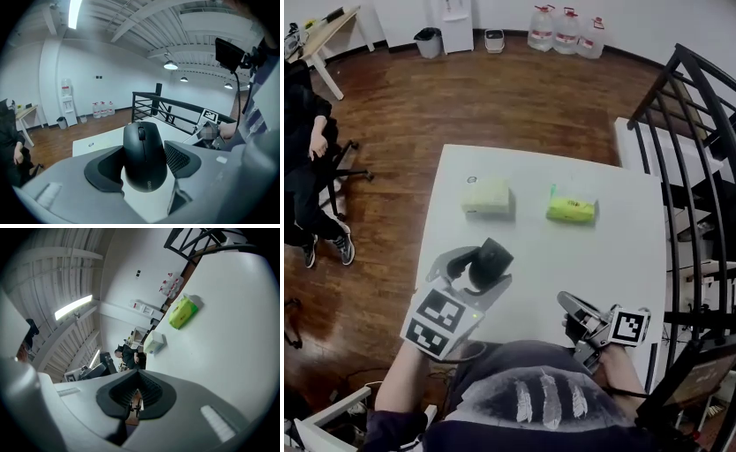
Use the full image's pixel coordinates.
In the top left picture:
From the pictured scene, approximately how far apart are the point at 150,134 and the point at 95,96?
256.9cm

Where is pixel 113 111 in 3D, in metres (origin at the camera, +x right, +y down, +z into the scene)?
(-1.085, 0.037, 2.401)

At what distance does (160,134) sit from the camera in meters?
0.52

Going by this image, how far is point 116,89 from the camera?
8.168 feet

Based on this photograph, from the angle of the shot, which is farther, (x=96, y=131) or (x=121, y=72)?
(x=121, y=72)

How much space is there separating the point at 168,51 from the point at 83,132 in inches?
141.90

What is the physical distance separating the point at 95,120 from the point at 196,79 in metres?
6.54

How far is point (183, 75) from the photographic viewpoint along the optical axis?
4443mm

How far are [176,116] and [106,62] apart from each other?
2.69 metres

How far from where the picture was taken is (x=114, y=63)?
6.830ft

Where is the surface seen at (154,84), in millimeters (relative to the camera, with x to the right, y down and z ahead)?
(813, -1668, 3942)

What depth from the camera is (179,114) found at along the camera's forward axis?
4310 millimetres

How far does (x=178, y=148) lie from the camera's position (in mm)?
74

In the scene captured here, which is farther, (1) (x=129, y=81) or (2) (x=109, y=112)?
(1) (x=129, y=81)

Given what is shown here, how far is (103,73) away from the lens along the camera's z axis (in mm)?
1958

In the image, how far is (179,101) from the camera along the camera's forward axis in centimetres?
89.6

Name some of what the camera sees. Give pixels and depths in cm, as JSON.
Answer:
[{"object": "mouse", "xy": [144, 159], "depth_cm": 8.4}]

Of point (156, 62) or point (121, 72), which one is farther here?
point (156, 62)
